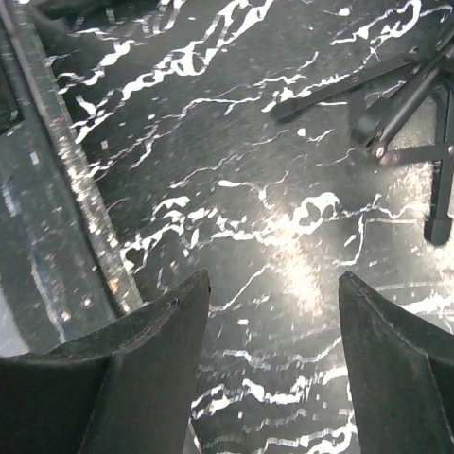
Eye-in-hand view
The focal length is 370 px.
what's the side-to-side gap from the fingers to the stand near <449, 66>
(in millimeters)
106 mm to the right.
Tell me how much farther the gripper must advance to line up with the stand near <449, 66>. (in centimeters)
That'd be 13.8 cm.
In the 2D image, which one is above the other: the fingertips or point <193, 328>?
The fingertips appear above point <193, 328> in the 2D image.
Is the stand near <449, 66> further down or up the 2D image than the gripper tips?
In the 2D image, the stand near <449, 66> appears further up.
